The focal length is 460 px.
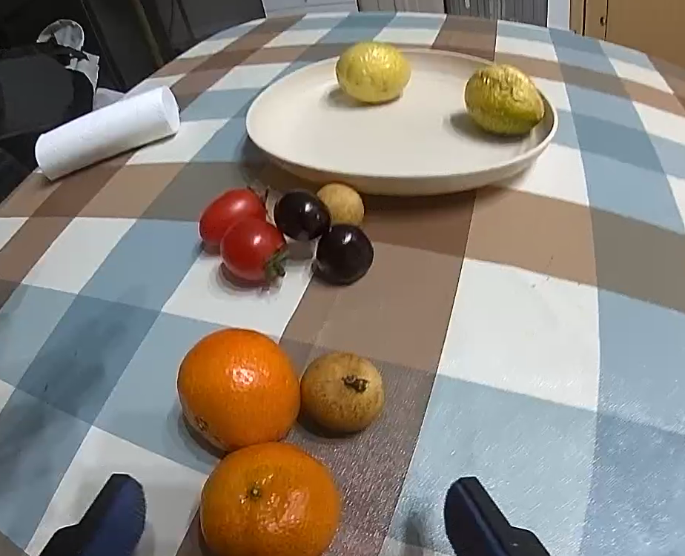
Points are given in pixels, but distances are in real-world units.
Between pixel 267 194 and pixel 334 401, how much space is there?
0.520 ft

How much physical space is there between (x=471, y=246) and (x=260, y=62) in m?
0.353

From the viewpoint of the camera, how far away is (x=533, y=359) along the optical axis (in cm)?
16.9

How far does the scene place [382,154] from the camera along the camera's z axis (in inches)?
10.83

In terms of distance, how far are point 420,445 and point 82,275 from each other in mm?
214

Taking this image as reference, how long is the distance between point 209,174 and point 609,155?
0.272 meters

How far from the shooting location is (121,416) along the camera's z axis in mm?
171

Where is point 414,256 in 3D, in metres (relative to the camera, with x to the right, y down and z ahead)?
(0.034, -0.011, 0.215)

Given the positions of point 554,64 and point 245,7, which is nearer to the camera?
point 554,64

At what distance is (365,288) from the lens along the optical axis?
0.668ft

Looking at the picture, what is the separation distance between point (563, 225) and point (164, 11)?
225.2 cm

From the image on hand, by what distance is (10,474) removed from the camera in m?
0.155

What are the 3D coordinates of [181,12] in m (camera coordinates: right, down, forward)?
(-0.724, -1.358, 1.876)

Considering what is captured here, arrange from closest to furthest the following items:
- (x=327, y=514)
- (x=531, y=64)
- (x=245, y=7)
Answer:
(x=327, y=514) < (x=531, y=64) < (x=245, y=7)

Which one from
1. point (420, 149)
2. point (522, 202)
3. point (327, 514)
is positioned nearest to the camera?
point (327, 514)

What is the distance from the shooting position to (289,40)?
1.640ft

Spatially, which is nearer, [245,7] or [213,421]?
[213,421]

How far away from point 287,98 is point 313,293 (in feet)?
0.617

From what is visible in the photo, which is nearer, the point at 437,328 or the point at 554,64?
the point at 437,328

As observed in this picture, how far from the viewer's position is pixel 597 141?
28.1 cm

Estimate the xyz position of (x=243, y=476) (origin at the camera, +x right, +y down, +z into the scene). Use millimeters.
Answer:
(-27, 55, 116)

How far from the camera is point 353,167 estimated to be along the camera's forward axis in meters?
0.267

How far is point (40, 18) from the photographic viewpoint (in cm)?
148.2
